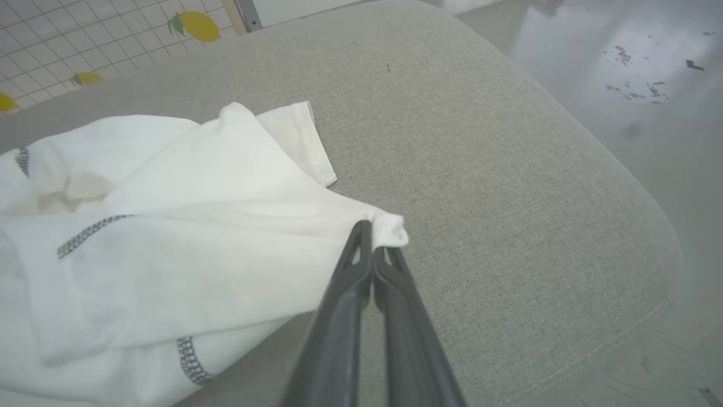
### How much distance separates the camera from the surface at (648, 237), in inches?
About 7.6 in.

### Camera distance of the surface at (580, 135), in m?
About 0.247 m.

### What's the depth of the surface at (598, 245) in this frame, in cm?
About 19.2 cm.

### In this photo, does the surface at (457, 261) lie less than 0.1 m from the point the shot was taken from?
Nope.

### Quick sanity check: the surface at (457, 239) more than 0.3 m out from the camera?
Nope.

